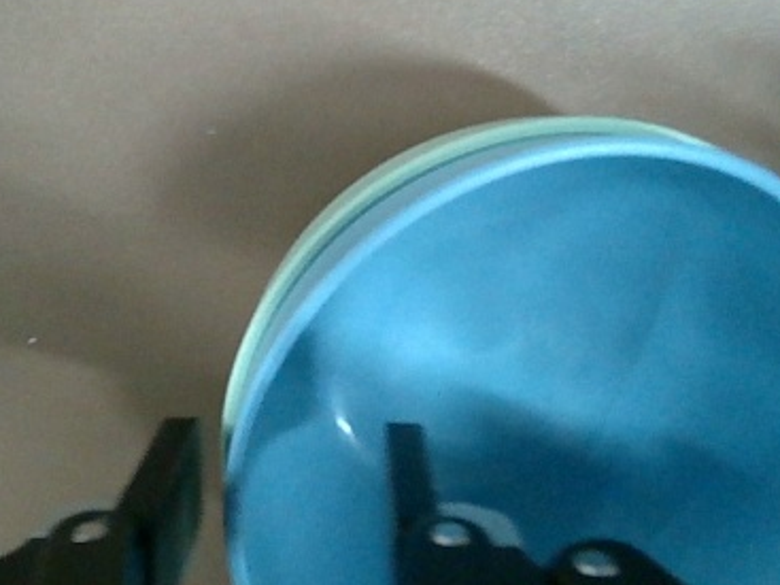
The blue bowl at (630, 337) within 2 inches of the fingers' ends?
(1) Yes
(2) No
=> 2
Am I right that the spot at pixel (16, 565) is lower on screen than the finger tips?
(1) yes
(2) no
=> 1
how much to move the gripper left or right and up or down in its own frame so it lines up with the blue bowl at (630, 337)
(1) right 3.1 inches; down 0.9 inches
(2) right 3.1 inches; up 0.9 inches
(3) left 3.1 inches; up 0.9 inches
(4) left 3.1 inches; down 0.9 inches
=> 2
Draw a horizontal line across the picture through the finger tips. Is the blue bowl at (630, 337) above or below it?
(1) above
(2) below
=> 1
